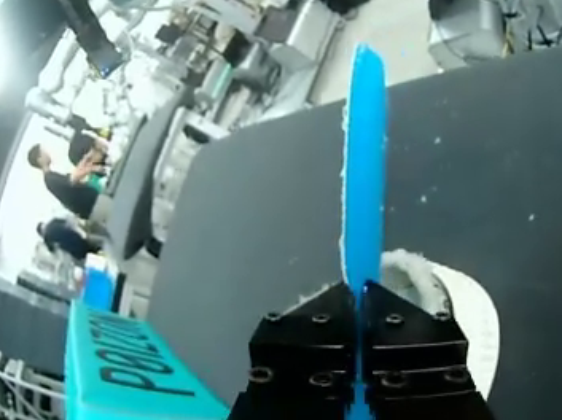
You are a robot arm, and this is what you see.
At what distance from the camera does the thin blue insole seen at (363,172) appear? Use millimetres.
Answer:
approx. 105 mm
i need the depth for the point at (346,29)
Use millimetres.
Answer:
approx. 1822 mm
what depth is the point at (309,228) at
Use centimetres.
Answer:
approx. 29.4 cm
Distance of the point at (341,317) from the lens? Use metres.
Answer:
approx. 0.089 m
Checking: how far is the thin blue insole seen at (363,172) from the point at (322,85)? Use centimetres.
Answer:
approx. 184.1 cm
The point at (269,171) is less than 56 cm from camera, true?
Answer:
yes
